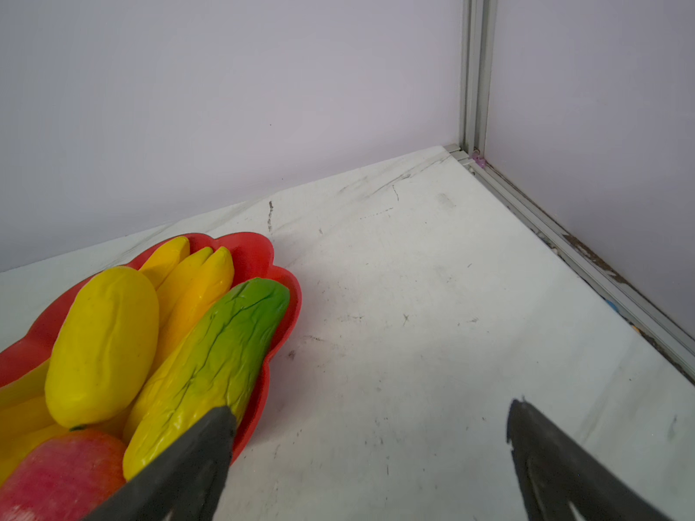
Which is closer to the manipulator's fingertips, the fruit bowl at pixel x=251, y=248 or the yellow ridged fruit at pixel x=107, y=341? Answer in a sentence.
The yellow ridged fruit sits closer.
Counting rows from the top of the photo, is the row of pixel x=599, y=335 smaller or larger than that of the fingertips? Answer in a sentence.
The row number is smaller for pixel x=599, y=335.
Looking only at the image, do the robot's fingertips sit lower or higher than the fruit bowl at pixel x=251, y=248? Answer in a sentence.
The robot's fingertips are lower in the image.
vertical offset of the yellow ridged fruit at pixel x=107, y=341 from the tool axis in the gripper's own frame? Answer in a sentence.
Move the gripper 4.3 cm down.
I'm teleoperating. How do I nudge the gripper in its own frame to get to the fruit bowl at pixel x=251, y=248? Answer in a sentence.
Move the gripper 10.9 cm left, 3.9 cm down and 19.6 cm forward.
